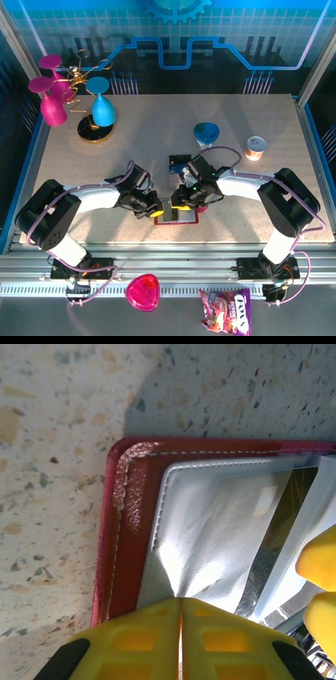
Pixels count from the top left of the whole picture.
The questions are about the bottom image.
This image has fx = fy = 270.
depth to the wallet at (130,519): 6.3 cm
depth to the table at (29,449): 4.8 cm
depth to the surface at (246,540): 10.0 cm
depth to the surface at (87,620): 8.1 cm
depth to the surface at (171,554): 7.7 cm
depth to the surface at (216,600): 11.0 cm
